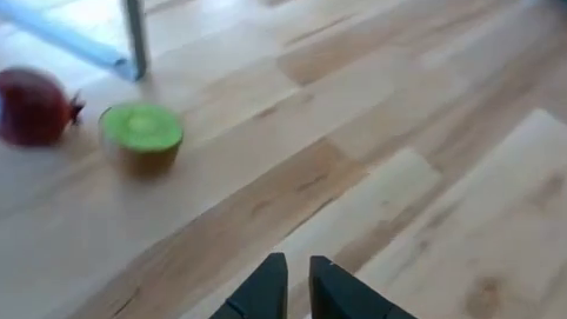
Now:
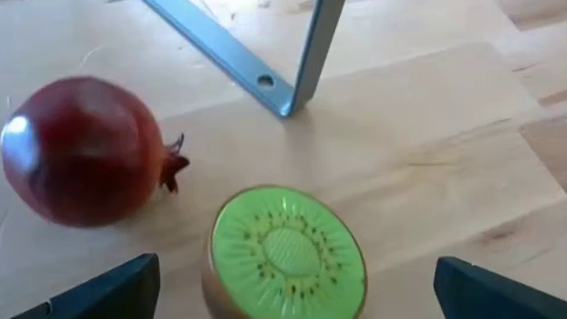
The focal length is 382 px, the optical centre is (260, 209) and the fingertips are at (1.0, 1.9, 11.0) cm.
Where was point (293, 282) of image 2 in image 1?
[148, 133]
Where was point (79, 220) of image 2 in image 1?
[30, 140]
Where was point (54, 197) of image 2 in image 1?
[16, 127]
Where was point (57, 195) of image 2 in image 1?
[17, 126]
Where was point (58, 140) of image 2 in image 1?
[12, 97]
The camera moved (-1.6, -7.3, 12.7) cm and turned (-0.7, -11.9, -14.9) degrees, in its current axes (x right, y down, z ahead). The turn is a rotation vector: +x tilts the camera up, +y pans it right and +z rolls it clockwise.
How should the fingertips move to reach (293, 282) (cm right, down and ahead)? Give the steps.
In image 1: (148, 133)
Lens distortion: small
With the camera's turn undone = (148, 133) rotated by (0.7, 11.9, 14.9) degrees = (252, 115)
Parallax in y = 115 - 282 = -167 px
Pixels from centre = 115 - 209 = -94 px
Depth = (focal length × move down - pixels from centre × move ahead) / parallax = (382 × (-7.3) - (-94) × 12.7) / (-167) = (-2788.6 - (-1193.8)) / (-167) = -1594.8 / (-167) = 9.5 cm
Right of the camera = (x - centre x) × depth / focal length = (293 - 260) × 9.5 / 382 = 0.8 cm
Down from the camera = (y - centre y) × depth / focal length = (282 - 209) × 9.5 / 382 = 1.8 cm
Offset = (right, down, depth) - fingertips = (0.8, 1.8, 9.5) - (1.0, 1.9, 11.0) = (-0.2, -0.1, -1.5) cm
Between the fingers? yes
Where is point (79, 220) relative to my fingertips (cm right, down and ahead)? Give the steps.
In image 1: (30, 140)
Lens distortion: small
With the camera's turn undone = (30, 140) rotated by (0.7, 11.9, 14.9) degrees = (149, 99)
Parallax in y = 99 - 220 = -121 px
Pixels from centre = 99 - 209 = -110 px
Depth = (focal length × move down - pixels from centre × move ahead) / parallax = (382 × (-7.3) - (-110) × 12.7) / (-121) = (-2788.6 - (-1397)) / (-121) = -1391.6 / (-121) = 11.5 cm
Right of the camera = (x - centre x) × depth / focal length = (79 - 260) × 11.5 / 382 = -5.4 cm
Down from the camera = (y - centre y) × depth / focal length = (220 - 209) × 11.5 / 382 = 0.3 cm
Offset = (right, down, depth) - fingertips = (-5.4, 0.3, 11.5) - (1.0, 1.9, 11.0) = (-6.4, -1.6, 0.5) cm
Between the fingers? no
